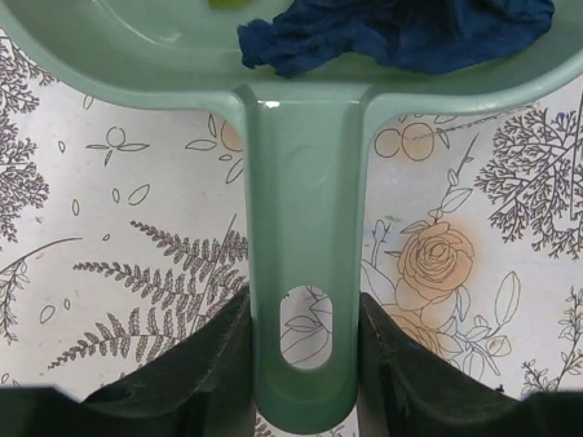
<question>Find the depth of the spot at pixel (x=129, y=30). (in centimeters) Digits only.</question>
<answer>13.0</answer>
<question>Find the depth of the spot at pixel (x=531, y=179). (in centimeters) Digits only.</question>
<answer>17.1</answer>
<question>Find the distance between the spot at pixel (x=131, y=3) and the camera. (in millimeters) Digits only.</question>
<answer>129</answer>
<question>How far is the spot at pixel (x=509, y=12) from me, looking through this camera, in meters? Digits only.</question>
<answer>0.105</answer>
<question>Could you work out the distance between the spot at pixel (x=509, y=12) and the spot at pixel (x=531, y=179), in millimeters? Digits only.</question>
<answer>81</answer>
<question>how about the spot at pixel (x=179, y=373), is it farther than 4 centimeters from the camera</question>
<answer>yes</answer>
